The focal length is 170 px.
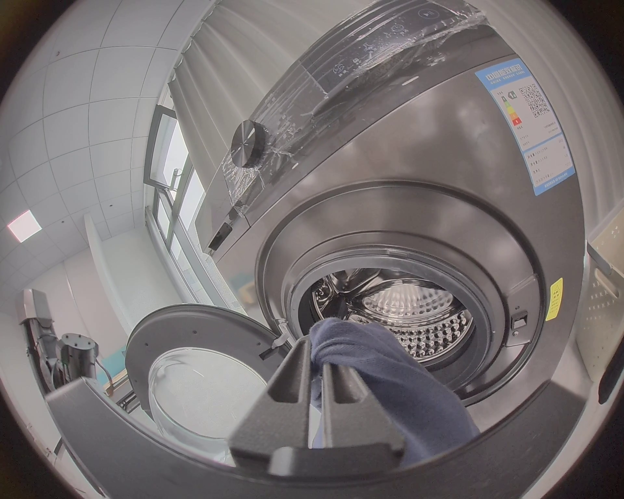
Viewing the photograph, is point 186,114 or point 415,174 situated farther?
point 186,114

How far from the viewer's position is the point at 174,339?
0.251 meters

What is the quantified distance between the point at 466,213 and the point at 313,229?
162mm

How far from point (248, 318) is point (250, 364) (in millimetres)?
96

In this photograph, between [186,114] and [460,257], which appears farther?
[186,114]

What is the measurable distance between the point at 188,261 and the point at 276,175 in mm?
2965

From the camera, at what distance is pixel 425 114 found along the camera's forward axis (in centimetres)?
9.4

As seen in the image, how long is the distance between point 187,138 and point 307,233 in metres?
1.543

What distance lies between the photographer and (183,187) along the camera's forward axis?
5.893 feet

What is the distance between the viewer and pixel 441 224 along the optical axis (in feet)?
0.428

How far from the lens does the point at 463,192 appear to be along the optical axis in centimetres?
10.6

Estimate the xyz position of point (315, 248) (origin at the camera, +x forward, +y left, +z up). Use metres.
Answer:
(0.218, -0.003, 0.001)

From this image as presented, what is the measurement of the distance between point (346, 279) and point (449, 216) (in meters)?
0.472

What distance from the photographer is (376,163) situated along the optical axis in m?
0.132

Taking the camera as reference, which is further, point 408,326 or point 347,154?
point 408,326

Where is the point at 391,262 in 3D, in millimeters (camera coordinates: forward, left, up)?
(162, -80, -14)

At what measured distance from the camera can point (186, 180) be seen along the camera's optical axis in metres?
1.698

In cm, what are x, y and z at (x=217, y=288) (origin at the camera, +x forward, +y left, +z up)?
(240.9, 150.0, -63.0)

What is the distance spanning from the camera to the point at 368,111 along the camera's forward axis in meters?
0.114

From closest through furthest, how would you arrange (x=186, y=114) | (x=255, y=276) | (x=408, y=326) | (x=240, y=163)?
1. (x=240, y=163)
2. (x=255, y=276)
3. (x=408, y=326)
4. (x=186, y=114)

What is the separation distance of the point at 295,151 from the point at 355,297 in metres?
0.538

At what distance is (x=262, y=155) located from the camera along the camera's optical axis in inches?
6.94

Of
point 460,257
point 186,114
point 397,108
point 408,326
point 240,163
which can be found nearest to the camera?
point 397,108
